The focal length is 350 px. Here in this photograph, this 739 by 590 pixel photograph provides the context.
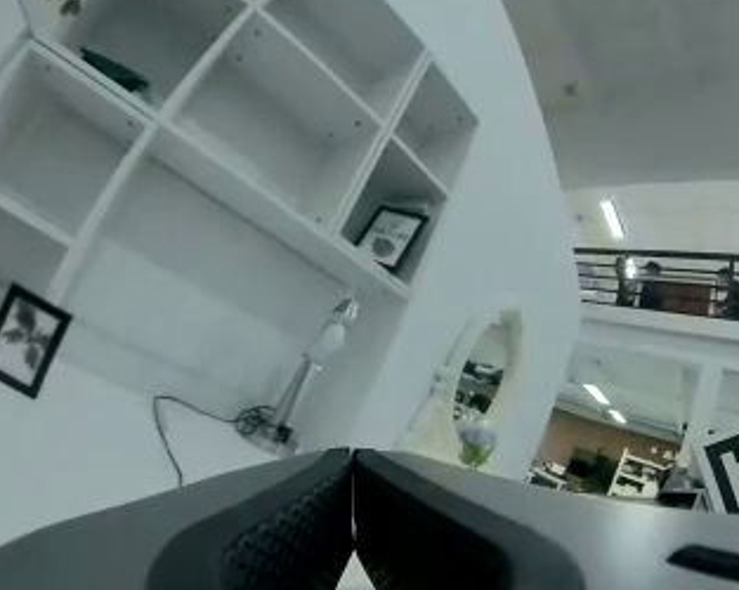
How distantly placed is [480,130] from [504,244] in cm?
67.3

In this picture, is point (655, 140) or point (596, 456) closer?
point (655, 140)

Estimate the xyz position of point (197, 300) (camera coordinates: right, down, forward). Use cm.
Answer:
(-42.5, 1.8, 82.6)

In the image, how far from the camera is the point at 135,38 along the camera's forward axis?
60.4 centimetres

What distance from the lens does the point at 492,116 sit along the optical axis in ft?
4.73

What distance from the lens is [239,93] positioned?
2.617ft

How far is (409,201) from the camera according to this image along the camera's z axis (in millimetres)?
1011

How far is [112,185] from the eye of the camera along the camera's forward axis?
49.3 cm

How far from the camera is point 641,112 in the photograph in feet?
13.03

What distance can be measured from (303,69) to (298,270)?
20.61 inches

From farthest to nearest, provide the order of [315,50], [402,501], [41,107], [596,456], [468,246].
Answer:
[596,456] → [468,246] → [315,50] → [41,107] → [402,501]

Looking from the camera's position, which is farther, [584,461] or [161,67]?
[584,461]

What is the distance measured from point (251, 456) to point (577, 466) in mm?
7031

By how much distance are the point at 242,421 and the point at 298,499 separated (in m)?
0.87

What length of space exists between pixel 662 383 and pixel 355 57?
5520 mm

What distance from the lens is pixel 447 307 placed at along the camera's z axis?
4.550ft

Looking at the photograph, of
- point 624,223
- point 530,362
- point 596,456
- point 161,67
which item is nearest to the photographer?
point 161,67

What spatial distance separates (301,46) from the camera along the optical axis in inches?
25.59

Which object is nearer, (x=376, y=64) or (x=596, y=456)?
(x=376, y=64)

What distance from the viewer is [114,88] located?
1.488ft

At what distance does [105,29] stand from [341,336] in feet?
2.90

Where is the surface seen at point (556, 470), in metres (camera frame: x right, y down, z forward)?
(3.392, 3.209, 5.831)

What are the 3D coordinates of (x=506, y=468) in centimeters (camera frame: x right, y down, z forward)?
(80.0, 101.3, 193.0)
